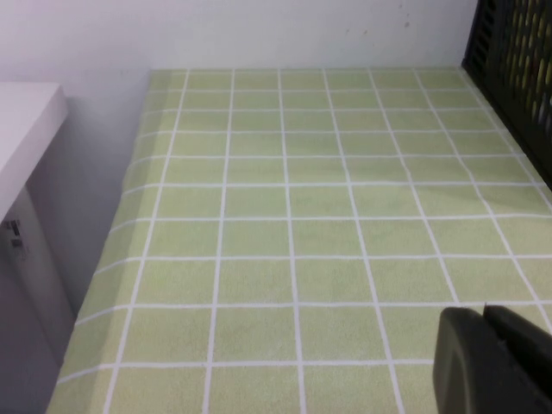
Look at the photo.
Estimate how far from the lens the surface at (380, 45) is. 21.6 in or so.
How far off is the surface at (95, 372) from whoever took this picture? That's 10.7 in.
How far is it from the surface at (346, 116) over to the surface at (299, 244)? Around 7.0 in, point to point.
Say the depth of the surface at (346, 116). Depth: 18.9 in.
Say the depth of the surface at (241, 49). 21.3 in from the camera.
